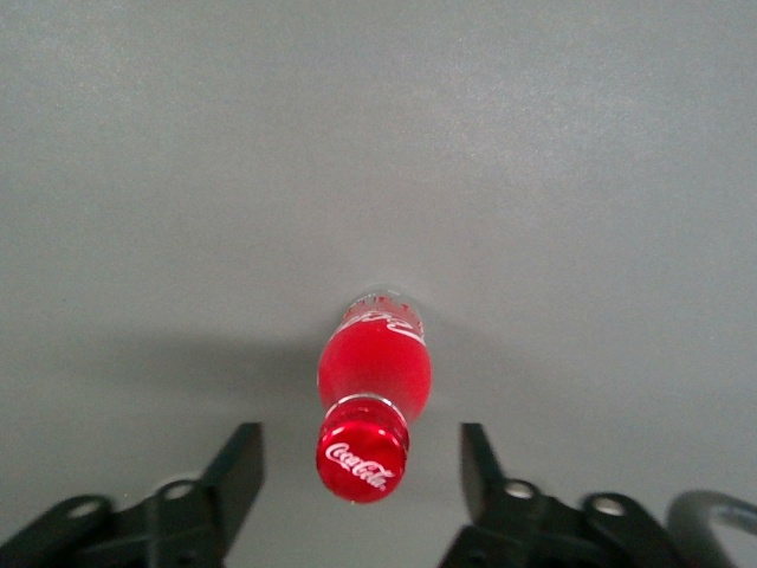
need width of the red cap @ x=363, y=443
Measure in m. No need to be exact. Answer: 0.02
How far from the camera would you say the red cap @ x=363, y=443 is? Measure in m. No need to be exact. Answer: 0.11
